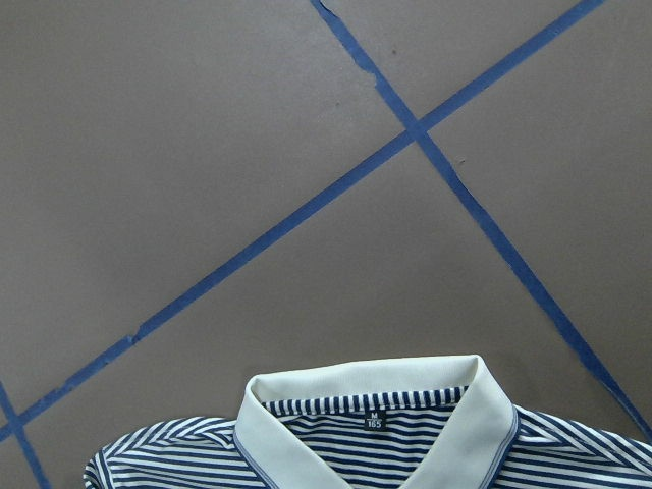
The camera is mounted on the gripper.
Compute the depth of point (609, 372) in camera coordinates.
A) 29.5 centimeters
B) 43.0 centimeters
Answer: A
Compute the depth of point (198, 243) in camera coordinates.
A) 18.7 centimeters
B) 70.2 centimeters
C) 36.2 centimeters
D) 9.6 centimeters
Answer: C
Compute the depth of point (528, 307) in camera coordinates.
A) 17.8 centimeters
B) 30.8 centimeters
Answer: B
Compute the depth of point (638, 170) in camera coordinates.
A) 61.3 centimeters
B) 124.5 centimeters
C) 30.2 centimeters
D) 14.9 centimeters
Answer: C
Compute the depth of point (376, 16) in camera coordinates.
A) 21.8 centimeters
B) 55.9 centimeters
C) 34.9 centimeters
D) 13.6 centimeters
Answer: C
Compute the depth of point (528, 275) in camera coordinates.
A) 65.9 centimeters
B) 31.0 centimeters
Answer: B
